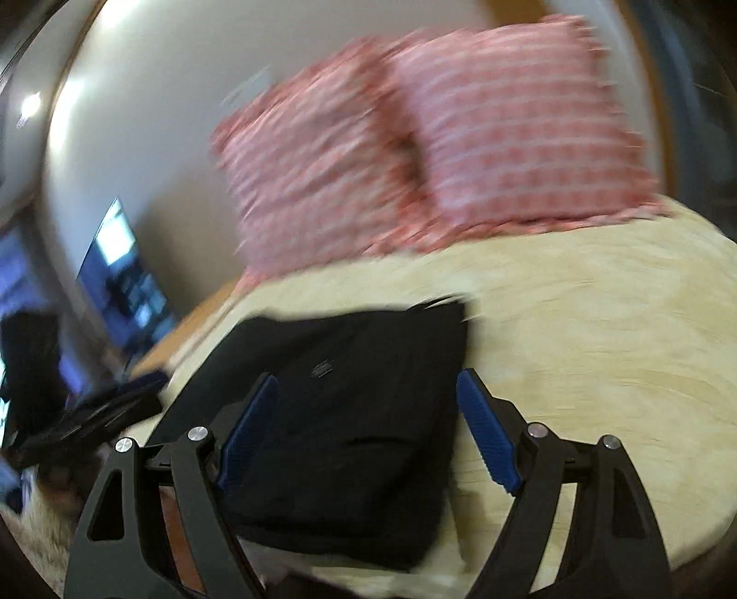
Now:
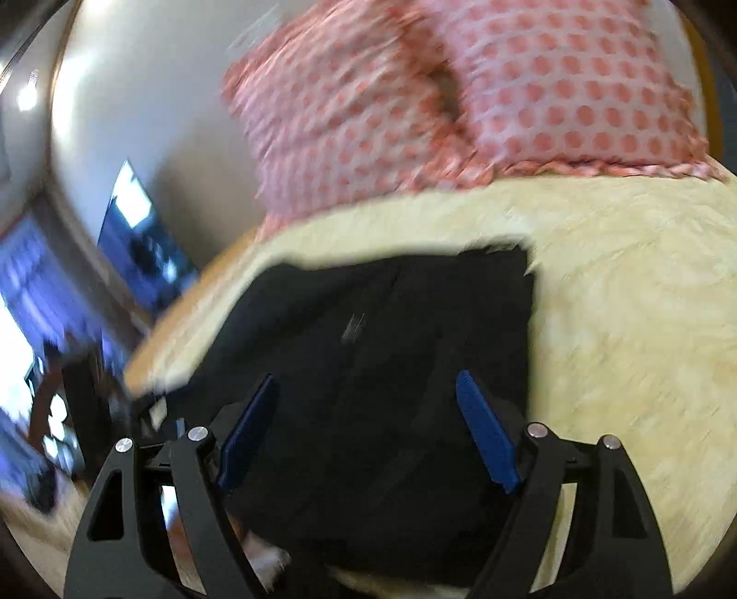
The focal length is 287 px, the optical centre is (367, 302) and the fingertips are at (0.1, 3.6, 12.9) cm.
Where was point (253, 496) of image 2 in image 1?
[243, 501]
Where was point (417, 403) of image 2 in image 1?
[382, 426]
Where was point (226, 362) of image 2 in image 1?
[203, 399]
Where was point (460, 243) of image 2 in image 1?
[415, 301]
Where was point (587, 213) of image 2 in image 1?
[530, 267]
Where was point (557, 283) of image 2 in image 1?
[495, 329]
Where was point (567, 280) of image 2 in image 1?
[504, 326]
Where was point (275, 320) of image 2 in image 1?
[250, 364]
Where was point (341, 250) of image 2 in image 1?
[312, 306]
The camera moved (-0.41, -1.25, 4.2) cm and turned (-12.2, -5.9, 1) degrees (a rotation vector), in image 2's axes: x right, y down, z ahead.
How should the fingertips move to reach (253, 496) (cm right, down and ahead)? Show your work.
Match in image 1: (243, 501)
Lens distortion: too large to triangulate
Estimated depth ≈ 13.4 cm
Right of the camera ≈ -6.9 cm
Down from the camera ≈ 11.8 cm
Offset = (right, down, depth) - fingertips = (-6.9, 11.8, 13.4) - (0.1, 3.6, 12.9) = (-7.0, 8.2, 0.5) cm
Between the fingers? no
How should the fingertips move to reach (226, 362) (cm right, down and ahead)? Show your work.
Match in image 1: (203, 399)
Lens distortion: too large to triangulate
Estimated depth ≈ 25.5 cm
Right of the camera ≈ -14.0 cm
Down from the camera ≈ 6.0 cm
Offset = (right, down, depth) - fingertips = (-14.0, 6.0, 25.5) - (0.1, 3.6, 12.9) = (-14.1, 2.4, 12.6) cm
Between the fingers? no
